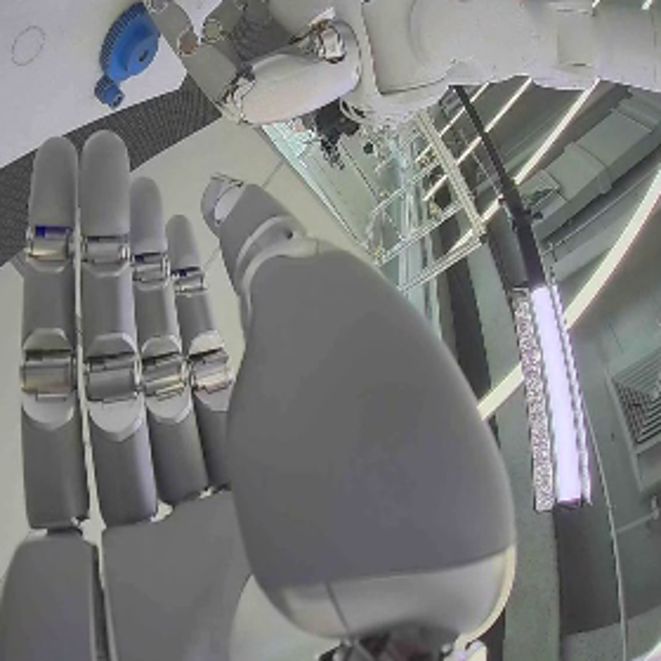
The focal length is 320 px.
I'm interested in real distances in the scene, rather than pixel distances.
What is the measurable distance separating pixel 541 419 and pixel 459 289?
229.6 centimetres

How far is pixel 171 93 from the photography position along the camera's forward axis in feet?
1.112

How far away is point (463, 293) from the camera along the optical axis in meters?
2.628

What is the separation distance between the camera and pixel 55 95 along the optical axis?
149 mm

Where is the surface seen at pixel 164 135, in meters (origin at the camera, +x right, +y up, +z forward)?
(-0.269, 0.260, 0.435)

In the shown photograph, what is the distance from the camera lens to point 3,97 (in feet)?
0.340

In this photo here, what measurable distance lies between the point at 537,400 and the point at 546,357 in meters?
0.070

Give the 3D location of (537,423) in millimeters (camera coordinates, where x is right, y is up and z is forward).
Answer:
(389, -141, 533)

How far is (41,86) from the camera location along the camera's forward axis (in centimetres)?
13.0

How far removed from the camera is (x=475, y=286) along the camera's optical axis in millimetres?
2620

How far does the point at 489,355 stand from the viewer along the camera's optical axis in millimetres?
2327

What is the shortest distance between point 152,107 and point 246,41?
0.192 meters

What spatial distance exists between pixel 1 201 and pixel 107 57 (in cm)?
13.8

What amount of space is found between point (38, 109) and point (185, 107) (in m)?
0.325

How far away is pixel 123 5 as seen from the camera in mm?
148

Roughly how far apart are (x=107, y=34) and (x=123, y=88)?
8.5 centimetres

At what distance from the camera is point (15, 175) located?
161 mm

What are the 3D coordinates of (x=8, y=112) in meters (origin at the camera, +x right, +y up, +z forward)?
(-0.206, 0.114, 0.114)
